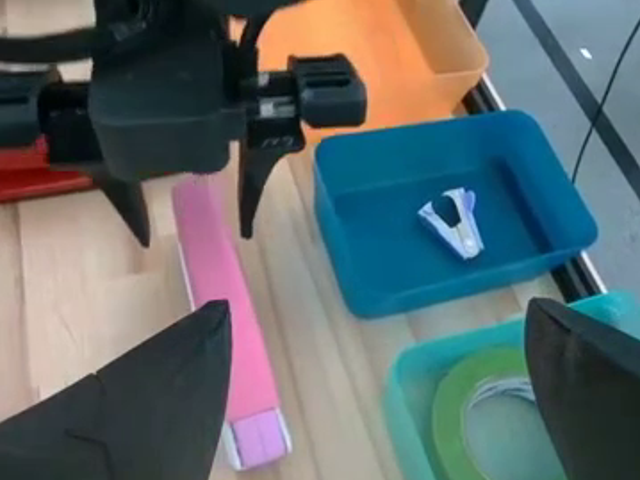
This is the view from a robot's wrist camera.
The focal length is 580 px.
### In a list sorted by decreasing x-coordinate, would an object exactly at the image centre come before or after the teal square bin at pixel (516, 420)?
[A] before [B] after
B

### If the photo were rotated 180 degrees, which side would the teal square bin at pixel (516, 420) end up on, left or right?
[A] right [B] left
B

